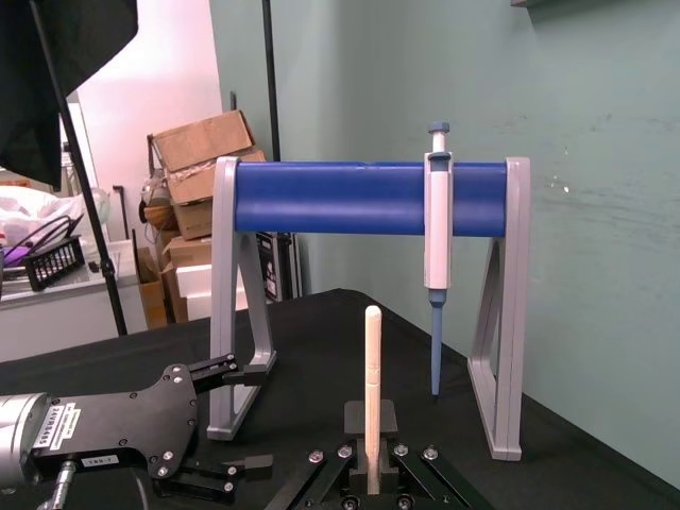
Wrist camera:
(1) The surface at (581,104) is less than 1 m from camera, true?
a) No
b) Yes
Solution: b
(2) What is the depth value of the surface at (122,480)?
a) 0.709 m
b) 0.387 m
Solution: b
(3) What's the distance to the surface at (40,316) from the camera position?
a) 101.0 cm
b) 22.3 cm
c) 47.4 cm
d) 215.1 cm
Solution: a
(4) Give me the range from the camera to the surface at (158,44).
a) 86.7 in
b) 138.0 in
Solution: a
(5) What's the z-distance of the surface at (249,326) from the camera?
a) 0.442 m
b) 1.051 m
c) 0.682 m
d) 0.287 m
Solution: c
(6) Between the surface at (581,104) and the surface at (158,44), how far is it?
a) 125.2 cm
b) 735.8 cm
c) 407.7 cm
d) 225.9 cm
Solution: d
